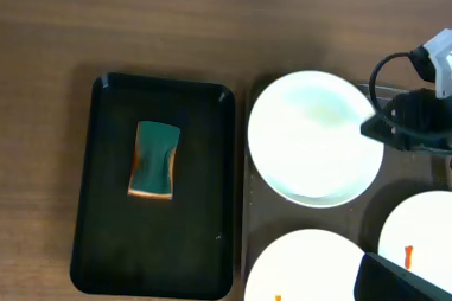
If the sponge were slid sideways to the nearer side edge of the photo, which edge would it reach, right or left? left
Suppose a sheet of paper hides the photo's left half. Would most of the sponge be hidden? yes
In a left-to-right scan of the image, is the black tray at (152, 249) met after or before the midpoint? before
